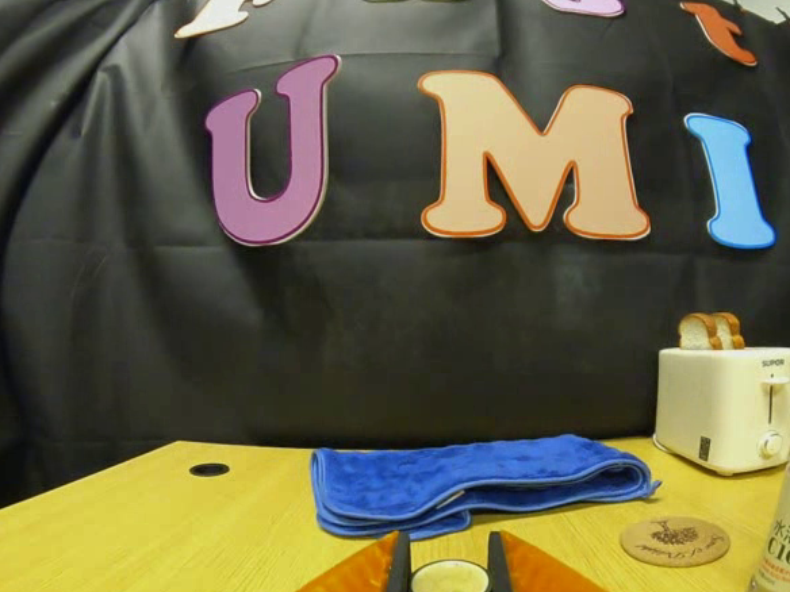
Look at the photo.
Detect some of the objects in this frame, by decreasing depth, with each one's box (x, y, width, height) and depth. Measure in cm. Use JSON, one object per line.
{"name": "colorful letter sign", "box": [206, 55, 134, 191], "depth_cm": 57.3}
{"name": "colorful letter sign", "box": [683, 114, 92, 135], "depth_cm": 56.2}
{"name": "colorful letter sign", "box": [418, 70, 233, 169], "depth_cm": 54.8}
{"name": "blue towel", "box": [310, 435, 350, 104], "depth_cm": 37.7}
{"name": "round wooden coaster", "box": [621, 518, 108, 50], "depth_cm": 27.1}

